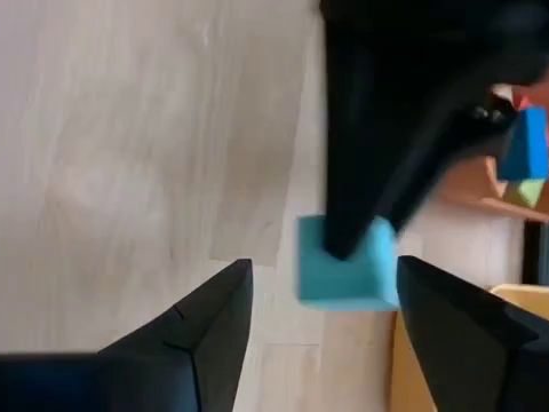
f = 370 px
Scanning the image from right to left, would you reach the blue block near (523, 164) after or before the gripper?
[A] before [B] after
A
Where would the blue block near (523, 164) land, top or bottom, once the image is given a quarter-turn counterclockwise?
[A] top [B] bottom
A
